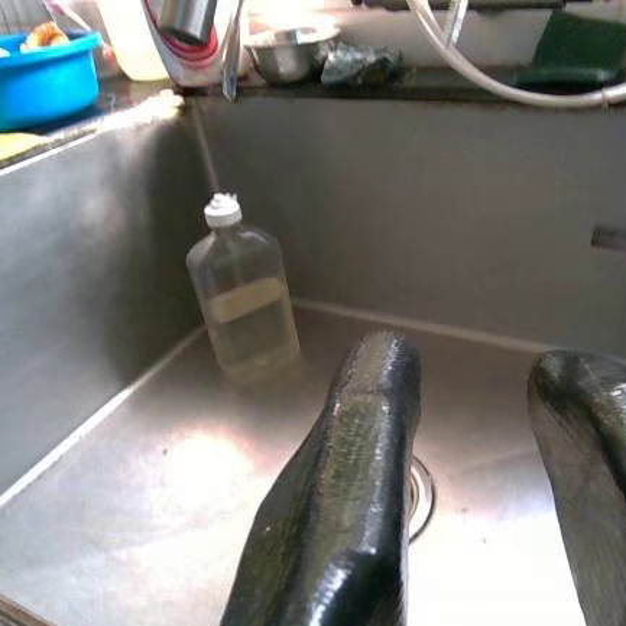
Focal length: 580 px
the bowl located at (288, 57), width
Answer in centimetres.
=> 6.8 cm.
